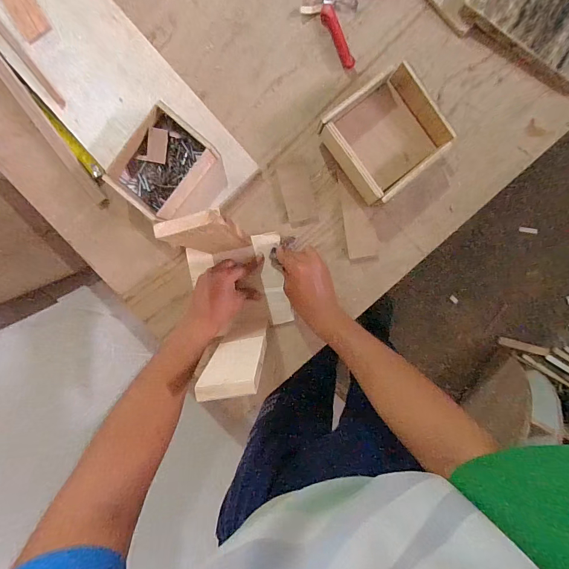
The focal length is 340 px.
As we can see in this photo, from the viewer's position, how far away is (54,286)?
0.979 metres

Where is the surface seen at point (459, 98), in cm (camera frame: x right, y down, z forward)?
(27.8, -29.5, 53.6)

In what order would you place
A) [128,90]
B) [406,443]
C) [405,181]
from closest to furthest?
1. [406,443]
2. [405,181]
3. [128,90]

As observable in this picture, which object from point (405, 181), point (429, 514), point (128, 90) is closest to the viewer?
point (429, 514)

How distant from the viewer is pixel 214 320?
1.586 feet

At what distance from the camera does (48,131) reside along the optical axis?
21.96 inches

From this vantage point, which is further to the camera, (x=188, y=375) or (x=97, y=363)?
(x=97, y=363)

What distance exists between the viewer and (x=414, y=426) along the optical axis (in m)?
0.379

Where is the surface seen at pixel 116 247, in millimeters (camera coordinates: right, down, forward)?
(-290, -63, 582)

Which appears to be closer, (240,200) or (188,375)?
(188,375)

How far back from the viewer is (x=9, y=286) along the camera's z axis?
108.6 centimetres

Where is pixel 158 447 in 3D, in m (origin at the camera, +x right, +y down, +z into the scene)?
(-0.132, 0.171, 0.354)

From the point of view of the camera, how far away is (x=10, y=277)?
3.609 ft

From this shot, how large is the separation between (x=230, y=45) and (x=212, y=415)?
0.920 metres

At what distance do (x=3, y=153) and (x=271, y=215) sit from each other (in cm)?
47.3

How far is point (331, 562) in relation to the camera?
0.247m

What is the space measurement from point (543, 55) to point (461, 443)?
570mm

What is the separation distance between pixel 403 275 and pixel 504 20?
40.4 cm

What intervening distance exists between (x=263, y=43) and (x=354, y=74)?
157 mm

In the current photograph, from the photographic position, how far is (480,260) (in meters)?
0.461

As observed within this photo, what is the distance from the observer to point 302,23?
53.8 centimetres

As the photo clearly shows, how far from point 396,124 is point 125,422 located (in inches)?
21.38

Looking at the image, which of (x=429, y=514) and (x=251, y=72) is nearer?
(x=429, y=514)
